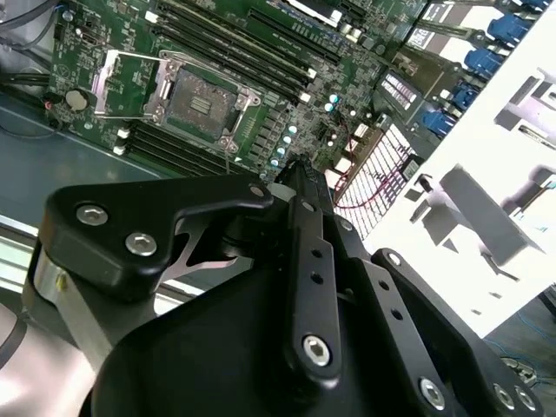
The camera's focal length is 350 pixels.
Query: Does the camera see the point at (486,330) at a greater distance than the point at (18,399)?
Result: Yes.
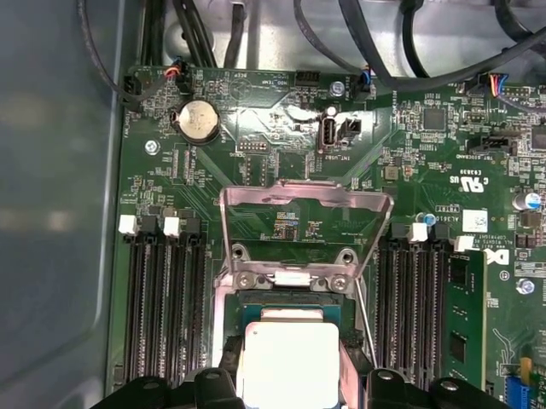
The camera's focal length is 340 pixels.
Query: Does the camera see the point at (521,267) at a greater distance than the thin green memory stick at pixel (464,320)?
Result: Yes.
